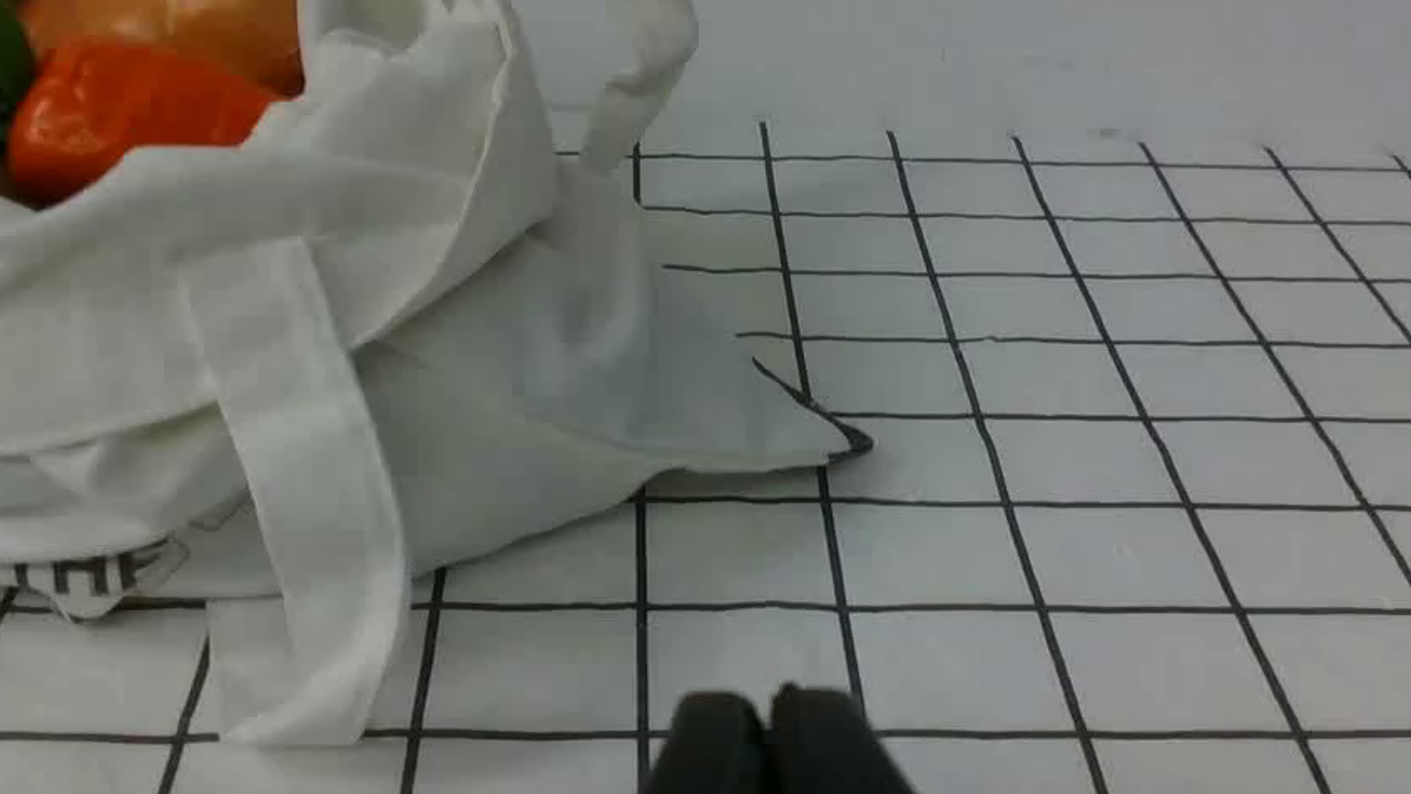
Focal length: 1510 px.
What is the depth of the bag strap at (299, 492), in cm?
31.7
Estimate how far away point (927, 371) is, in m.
0.47
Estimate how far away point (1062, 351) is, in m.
0.48
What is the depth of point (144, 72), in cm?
32.7
